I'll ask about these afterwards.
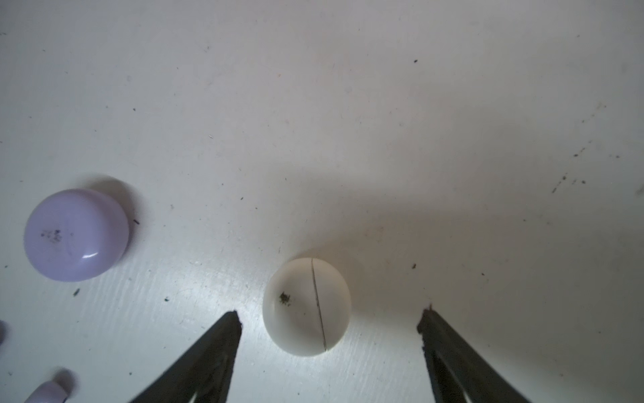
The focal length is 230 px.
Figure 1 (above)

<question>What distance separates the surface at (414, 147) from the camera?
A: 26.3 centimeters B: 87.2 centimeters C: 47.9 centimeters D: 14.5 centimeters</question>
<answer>D</answer>
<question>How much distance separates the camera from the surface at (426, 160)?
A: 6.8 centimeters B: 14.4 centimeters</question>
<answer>B</answer>
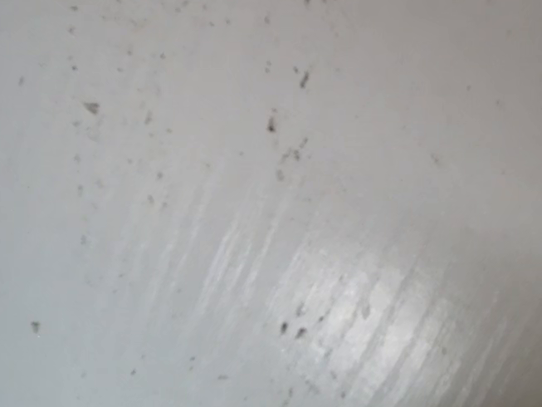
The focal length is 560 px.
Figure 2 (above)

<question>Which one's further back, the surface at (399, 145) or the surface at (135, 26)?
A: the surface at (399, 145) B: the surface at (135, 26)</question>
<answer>B</answer>
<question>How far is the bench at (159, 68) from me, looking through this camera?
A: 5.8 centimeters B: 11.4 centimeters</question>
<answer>B</answer>
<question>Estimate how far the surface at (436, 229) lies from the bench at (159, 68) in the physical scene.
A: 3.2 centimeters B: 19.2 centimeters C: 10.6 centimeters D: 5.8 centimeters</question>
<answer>D</answer>
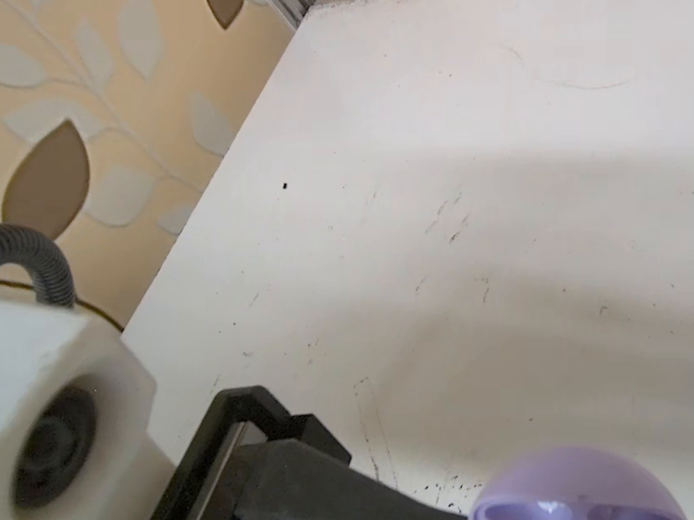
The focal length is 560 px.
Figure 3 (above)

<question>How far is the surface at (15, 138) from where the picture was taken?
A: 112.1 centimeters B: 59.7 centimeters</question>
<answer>B</answer>
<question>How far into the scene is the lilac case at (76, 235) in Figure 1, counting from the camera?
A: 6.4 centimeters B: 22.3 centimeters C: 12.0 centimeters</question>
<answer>C</answer>
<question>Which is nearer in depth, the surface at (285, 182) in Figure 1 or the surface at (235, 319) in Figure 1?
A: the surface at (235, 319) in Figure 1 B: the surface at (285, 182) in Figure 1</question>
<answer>A</answer>
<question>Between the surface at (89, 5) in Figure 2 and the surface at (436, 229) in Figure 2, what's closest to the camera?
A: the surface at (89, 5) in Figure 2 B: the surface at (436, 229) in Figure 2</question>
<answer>B</answer>
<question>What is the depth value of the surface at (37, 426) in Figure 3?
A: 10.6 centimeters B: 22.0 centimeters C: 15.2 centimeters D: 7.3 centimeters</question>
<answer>A</answer>
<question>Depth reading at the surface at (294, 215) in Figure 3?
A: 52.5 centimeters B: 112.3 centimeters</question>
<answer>A</answer>
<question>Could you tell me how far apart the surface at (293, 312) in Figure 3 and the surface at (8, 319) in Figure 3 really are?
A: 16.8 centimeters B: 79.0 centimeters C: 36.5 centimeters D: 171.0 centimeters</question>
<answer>C</answer>
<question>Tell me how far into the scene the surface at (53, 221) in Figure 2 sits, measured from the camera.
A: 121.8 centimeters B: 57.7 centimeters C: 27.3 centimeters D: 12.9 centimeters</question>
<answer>D</answer>
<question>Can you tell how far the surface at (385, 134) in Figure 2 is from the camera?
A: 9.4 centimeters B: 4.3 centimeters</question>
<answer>A</answer>
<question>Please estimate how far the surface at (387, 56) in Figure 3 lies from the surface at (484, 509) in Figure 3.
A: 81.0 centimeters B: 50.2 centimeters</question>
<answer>B</answer>
